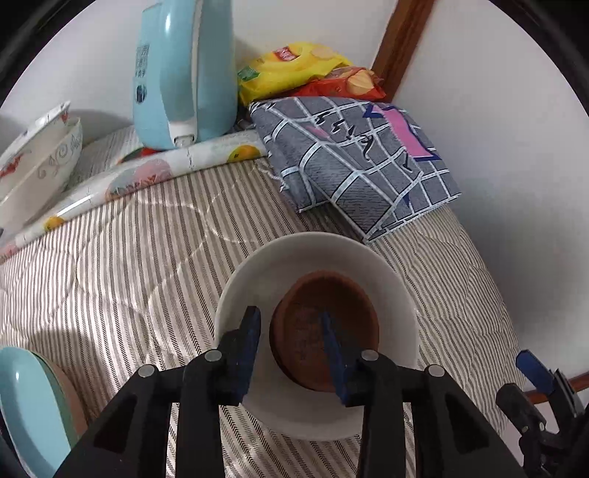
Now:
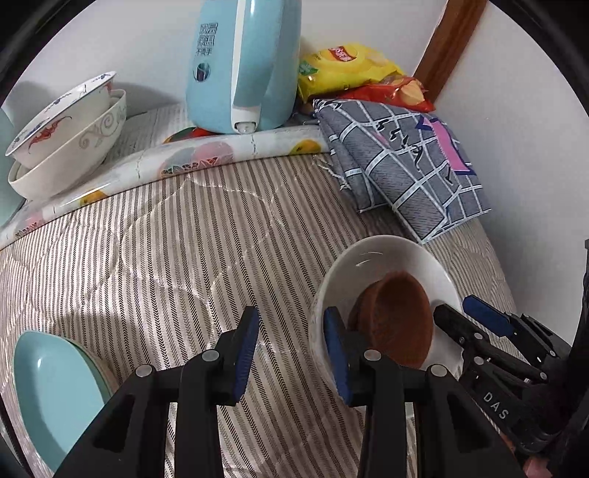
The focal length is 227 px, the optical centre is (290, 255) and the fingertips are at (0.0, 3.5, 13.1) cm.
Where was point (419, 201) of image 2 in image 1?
[358, 191]
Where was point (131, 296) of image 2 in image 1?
[84, 313]
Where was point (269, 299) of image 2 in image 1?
[201, 310]
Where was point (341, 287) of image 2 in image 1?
[257, 291]
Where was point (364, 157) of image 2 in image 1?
[297, 154]
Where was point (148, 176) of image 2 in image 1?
[97, 199]
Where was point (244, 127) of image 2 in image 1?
[181, 141]
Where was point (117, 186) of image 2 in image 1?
[72, 211]
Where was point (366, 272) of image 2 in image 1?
[285, 274]
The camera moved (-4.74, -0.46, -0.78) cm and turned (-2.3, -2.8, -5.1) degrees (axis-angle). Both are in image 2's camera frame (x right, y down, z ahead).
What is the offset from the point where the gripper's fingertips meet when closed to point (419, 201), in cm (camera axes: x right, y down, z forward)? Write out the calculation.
Match in image 1: (358, 191)
Lens distortion: too large to triangulate
Depth ≈ 17.8 cm
Right of the camera ≈ 11.6 cm
Down from the camera ≈ -4.9 cm
From the fingertips = (right, down, depth) - fingertips = (11.6, -4.9, 17.8) - (0.0, 3.5, 13.1) = (11.6, -8.4, 4.7) cm
Between the fingers? no
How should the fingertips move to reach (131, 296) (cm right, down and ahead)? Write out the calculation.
Match in image 1: (84, 313)
Lens distortion: too large to triangulate
Depth ≈ 15.0 cm
Right of the camera ≈ -13.0 cm
Down from the camera ≈ 3.4 cm
From the fingertips = (right, down, depth) - fingertips = (-13.0, 3.4, 15.0) - (0.0, 3.5, 13.1) = (-13.0, -0.1, 1.9) cm
Between the fingers? no
